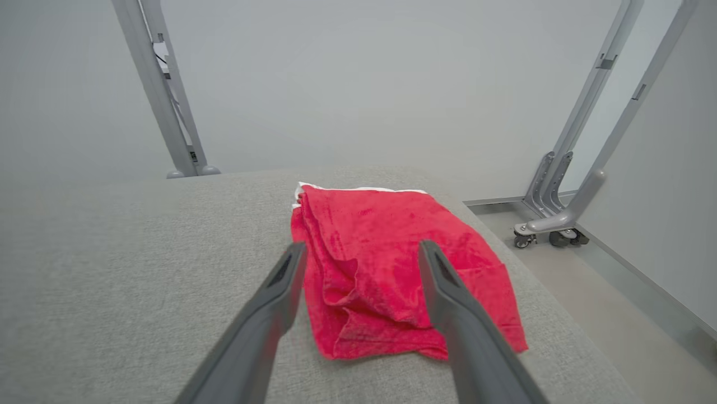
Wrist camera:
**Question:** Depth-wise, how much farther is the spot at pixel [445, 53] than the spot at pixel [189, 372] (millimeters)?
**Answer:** about 436 mm

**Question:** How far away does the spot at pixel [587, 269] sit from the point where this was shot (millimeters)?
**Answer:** about 700 mm

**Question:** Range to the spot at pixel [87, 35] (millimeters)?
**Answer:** about 448 mm

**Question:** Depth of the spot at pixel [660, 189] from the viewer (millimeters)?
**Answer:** about 558 mm

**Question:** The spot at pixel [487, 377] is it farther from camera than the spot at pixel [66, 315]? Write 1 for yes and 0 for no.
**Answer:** 0

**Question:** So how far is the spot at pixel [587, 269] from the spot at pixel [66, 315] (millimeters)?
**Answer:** about 950 mm

